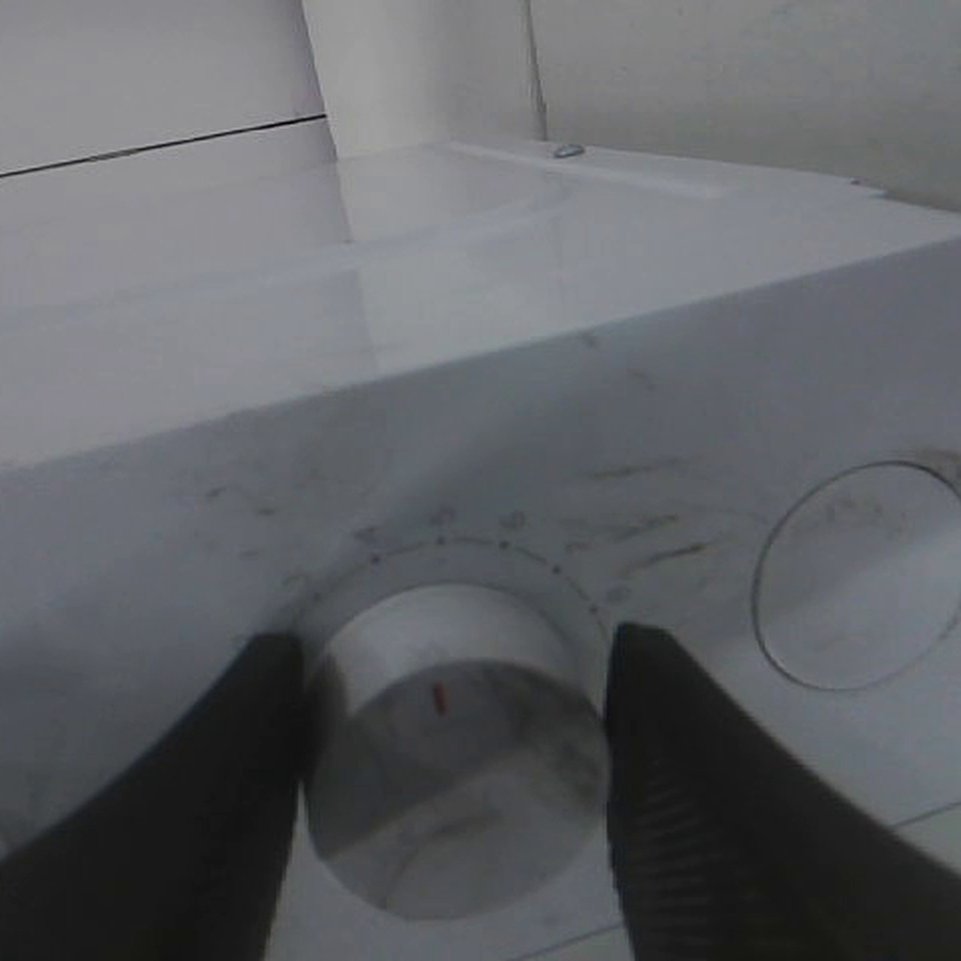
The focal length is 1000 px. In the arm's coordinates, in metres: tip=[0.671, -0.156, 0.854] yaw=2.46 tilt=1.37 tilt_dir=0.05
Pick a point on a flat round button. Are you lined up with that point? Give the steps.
Flat round button: pixel (861, 577)
Where the gripper would land if lowered vertically: (451, 700)
Error right in the picture ≈ -0.005 m (measured in the arm's xy plane; from this camera angle, the point appears right of the landing spot)
Error up in the picture ≈ -0.016 m (measured in the arm's xy plane; from this camera angle, the point appears above the landing spot)
Picture right, in the arm's axes = (cos(yaw), sin(yaw)) = (cos(2.46), sin(2.46)) = (-0.777, 0.630)
Picture up, in the arm's axes = (-sin(yaw), cos(yaw)) = (-0.630, -0.777)
Move = error right * picture right + error up * picture up = -0.005 * (-0.777, 0.630) + (-0.016) * (-0.630, -0.777) = (0.014, 0.009) m
Goal = tip + move = (0.671, -0.156) + (0.014, 0.009) = (0.685, -0.147) m
Distance to move = sqrt(0.014^2 + 0.009^2) = 0.017 m
Lined up (within 0.02 m)? 0.017 < 0.02, so yes
